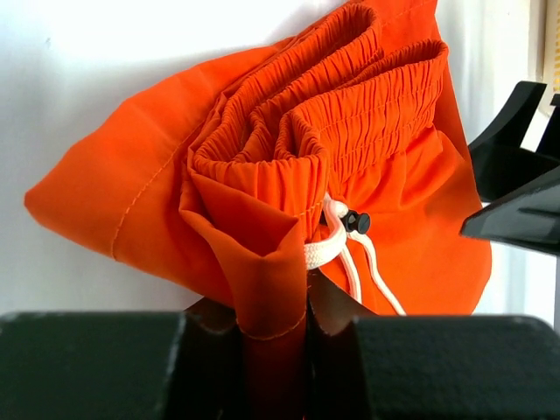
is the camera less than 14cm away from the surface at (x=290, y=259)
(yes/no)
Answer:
Yes
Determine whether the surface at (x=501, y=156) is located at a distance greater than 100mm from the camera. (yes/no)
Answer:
Yes
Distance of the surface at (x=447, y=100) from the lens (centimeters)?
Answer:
23.5cm
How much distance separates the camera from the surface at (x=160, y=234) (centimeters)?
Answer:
10.4cm
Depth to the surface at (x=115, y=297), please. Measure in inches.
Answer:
5.2in
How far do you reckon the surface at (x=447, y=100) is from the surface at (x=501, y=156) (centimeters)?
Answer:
5.7cm
